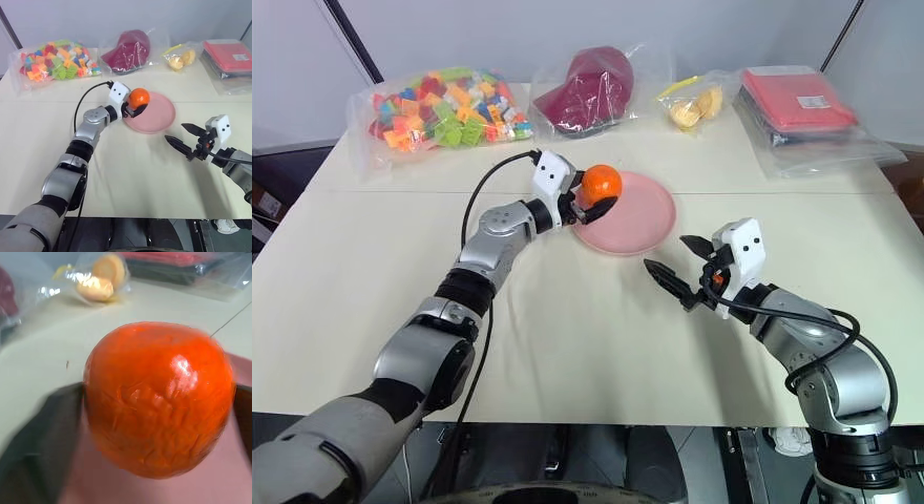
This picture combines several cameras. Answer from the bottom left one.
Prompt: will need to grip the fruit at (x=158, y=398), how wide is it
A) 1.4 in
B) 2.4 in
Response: B

